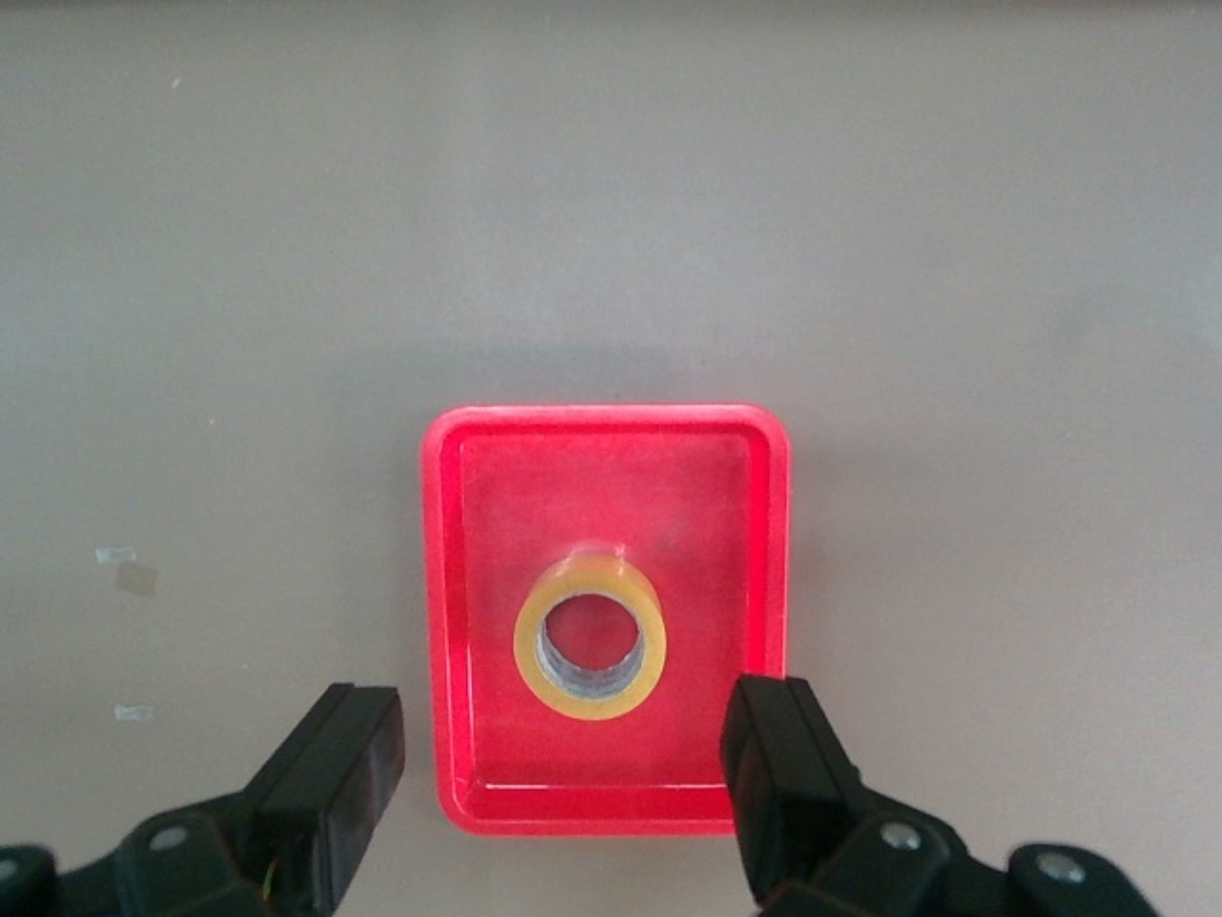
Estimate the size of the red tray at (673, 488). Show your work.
Actual size ≈ 32.7 cm
Edge pixels: (605, 407), (605, 833)
Size in pixels = 833 - 407 = 426 px
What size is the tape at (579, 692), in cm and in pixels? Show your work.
Actual size ≈ 12.0 cm
Edge pixels: (589, 553), (589, 719)
Size in pixels = 719 - 553 = 166 px
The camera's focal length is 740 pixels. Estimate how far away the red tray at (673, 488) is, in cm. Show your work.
Distance from the camera = focal length × actual size / size in pixels = 740 × 32.7 / 426 = 56.8 cm
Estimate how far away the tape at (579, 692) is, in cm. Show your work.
Distance from the camera = focal length × actual size / size in pixels = 740 × 12.0 / 166 = 53.5 cm
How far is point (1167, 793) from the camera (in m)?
0.584
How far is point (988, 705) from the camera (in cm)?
57.8
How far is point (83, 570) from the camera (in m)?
0.577
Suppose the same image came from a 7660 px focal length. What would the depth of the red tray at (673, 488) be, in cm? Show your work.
Distance from the camera = focal length × actual size / size in pixels = 7660 × 32.7 / 426 = 588.0 cm
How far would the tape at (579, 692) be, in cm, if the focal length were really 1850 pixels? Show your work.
Distance from the camera = focal length × actual size / size in pixels = 1850 × 12.0 / 166 = 133.7 cm
